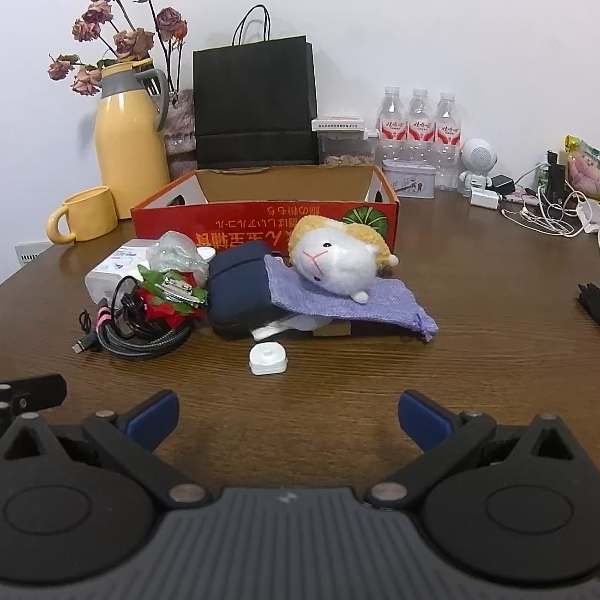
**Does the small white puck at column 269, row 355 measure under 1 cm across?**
no

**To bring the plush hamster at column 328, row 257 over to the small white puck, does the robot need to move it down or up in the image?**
down

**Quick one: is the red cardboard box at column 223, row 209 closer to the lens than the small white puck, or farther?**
farther

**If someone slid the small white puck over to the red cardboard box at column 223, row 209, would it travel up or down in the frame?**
up

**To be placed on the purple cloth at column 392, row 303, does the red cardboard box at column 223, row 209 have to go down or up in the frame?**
down

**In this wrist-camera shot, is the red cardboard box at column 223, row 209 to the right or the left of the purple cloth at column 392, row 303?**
left

